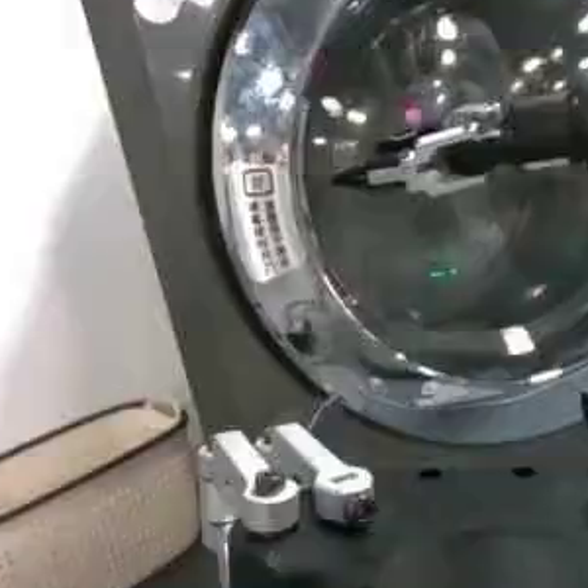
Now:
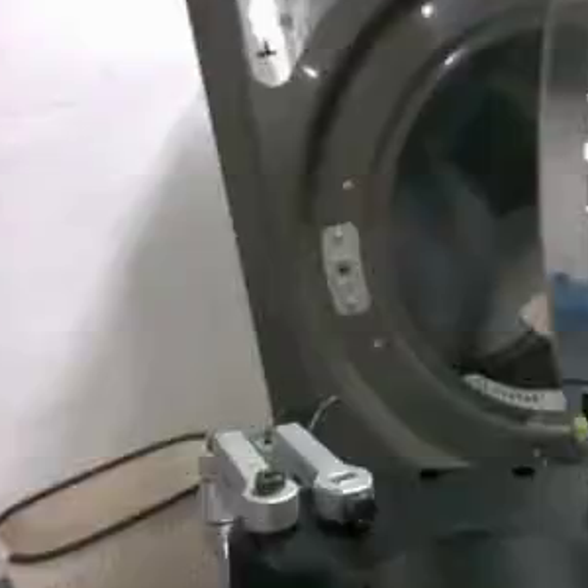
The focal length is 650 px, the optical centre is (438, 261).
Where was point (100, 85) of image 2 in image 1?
[10, 43]
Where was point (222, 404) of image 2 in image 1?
[163, 372]
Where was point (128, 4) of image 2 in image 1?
out of view
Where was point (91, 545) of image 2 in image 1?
[18, 517]
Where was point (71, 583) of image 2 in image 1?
out of view
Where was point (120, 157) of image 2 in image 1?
[37, 120]
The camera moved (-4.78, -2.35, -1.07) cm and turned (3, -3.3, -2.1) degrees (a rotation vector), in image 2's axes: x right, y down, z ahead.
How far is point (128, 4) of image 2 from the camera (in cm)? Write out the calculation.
Match in image 1: out of view, so can't triangulate
Depth by eye: about 134.7 cm
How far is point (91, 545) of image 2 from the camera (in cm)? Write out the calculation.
Match in image 1: (18, 517)
Lens distortion: too large to triangulate
Depth by eye: about 88.1 cm
